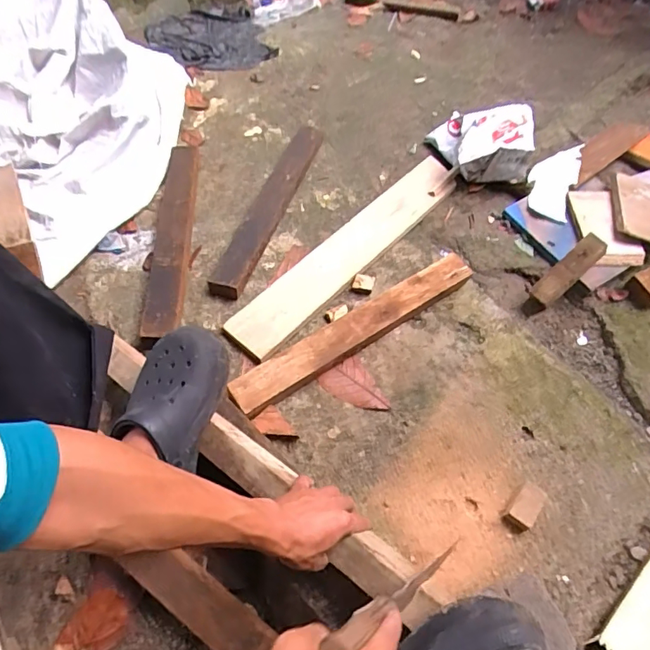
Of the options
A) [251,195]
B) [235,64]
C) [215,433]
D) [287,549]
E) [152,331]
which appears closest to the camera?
[287,549]

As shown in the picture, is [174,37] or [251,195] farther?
[174,37]

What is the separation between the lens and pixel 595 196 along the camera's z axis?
3.591 feet

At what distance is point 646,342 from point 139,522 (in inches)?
37.26

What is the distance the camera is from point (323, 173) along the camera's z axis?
1.164 meters

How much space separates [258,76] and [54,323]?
4.078 feet

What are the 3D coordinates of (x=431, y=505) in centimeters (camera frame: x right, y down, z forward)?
(15.9, 27.1, 75.7)

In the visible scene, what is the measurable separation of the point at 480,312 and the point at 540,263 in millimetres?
195

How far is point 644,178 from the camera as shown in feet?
3.742

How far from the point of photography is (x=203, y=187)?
1113 millimetres

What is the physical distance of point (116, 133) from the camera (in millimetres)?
1055

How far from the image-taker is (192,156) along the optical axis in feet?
3.637

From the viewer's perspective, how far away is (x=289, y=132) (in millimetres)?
1239

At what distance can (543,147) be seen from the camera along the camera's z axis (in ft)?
4.123

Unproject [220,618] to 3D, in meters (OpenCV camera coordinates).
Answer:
(-0.130, 0.368, 0.631)

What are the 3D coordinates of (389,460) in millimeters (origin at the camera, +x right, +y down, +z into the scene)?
(101, 213, 795)

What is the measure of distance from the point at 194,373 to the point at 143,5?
1.227 meters

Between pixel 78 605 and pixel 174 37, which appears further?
pixel 174 37

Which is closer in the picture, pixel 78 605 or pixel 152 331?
pixel 78 605

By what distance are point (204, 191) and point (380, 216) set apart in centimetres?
38.6

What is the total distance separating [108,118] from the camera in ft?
3.386

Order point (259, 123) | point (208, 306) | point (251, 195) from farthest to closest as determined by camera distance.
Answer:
point (259, 123) → point (251, 195) → point (208, 306)

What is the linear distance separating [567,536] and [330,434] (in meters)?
0.380
